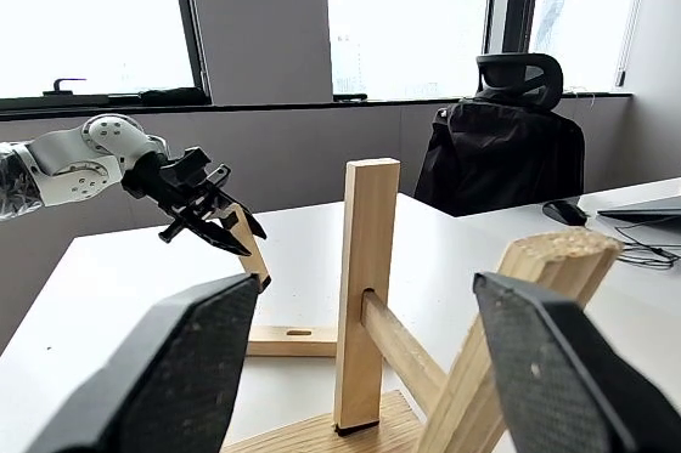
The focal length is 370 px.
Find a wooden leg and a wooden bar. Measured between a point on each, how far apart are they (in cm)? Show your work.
Wooden leg: pixel (373, 177), depth ≈ 26.5 cm
Wooden bar: pixel (404, 354), depth ≈ 23.4 cm
Difference in the image plane ≈ 12.1 cm
Depth difference = 26.5 - 23.4 = 3.1 cm
Distance = sqrt(difference in the image plane^2 + depth difference^2) = sqrt(12.1^2 + 3.1^2) = 12.5 cm
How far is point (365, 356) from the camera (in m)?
0.296
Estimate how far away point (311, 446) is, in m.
0.293
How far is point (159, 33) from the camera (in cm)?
126.6
